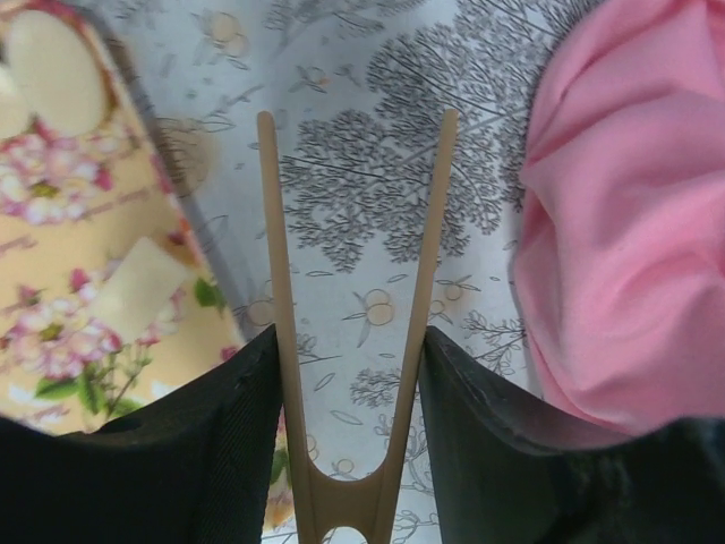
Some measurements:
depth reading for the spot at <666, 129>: 14.5 centimeters
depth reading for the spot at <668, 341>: 14.2 centimeters
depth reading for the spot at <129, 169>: 18.1 centimeters
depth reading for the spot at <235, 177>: 18.5 centimeters
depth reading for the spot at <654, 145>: 14.5 centimeters
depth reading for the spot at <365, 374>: 20.1 centimeters
